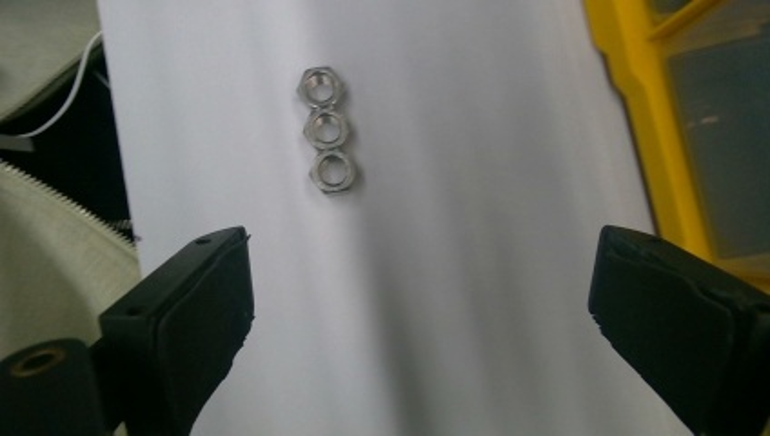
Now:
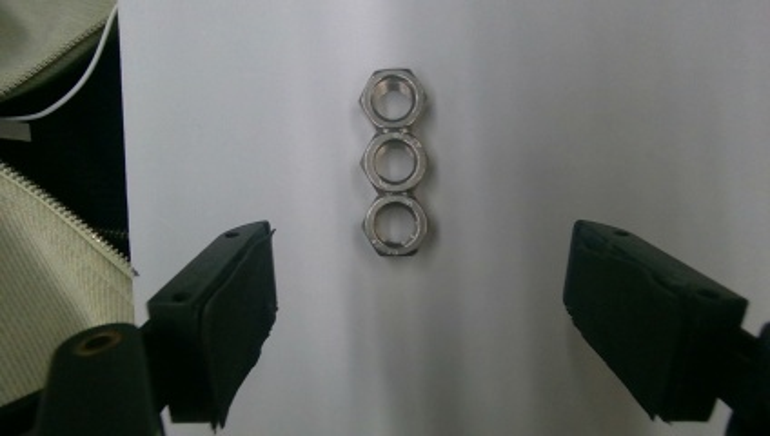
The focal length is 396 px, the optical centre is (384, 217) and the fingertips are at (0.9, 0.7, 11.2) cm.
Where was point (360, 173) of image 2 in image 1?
[303, 140]
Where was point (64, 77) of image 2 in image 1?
[51, 101]
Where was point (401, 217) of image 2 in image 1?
[336, 165]
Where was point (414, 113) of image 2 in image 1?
[336, 95]
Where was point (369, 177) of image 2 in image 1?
[310, 140]
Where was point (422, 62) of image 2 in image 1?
[337, 62]
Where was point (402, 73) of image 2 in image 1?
[324, 70]
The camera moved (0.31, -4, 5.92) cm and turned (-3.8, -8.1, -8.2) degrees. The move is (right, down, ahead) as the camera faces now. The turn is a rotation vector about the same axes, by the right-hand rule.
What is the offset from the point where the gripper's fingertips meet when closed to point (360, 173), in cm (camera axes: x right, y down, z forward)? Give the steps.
In image 1: (303, 140)
Lens distortion: small
With the camera's turn undone = (303, 140) rotated by (3.8, 8.1, 8.2) degrees = (373, 107)
Disparity in y = 107 - 173 = -66 px
Pixels from centre = 107 - 217 = -110 px
Depth = (focal length * move down - pixels from centre * move ahead) / disparity = (396 * (-4) - (-110) * 5.92) / (-66) = (-1584 - (-651.2)) / (-66) = -932.8 / (-66) = 14.1 cm
Right of the camera = (x - centre x) * depth / focal length = (360 - 384) * 14.1 / 396 = -0.9 cm
Down from the camera = (y - centre y) * depth / focal length = (173 - 217) * 14.1 / 396 = -1.6 cm
From the fingertips = (right, down, depth) - fingertips = (-0.9, -1.6, 14.1) - (0.9, 0.7, 11.2) = (-1.8, -2.3, 2.9) cm
Would the fingertips close on that exact spot? no
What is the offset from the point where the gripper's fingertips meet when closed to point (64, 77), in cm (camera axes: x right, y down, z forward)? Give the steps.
In image 1: (51, 101)
Lens distortion: small
With the camera's turn undone = (51, 101) rotated by (3.8, 8.1, 8.2) degrees = (150, 45)
Disparity in x = 150 - 64 = 86 px
Pixels from centre = 150 - 384 = -234 px
Depth = (focal length * move right - pixels from centre * move ahead) / disparity = (396 * 0.31 - (-234) * 5.92) / 86 = (122.76 - (-1385.28)) / 86 = 1508.04 / 86 = 17.5 cm
Right of the camera ~ -14.3 cm
Down from the camera ~ -6.3 cm
From the fingertips = (right, down, depth) - fingertips = (-14.3, -6.3, 17.5) - (0.9, 0.7, 11.2) = (-15.2, -7.0, 6.3) cm
Would the fingertips close on that exact spot? no
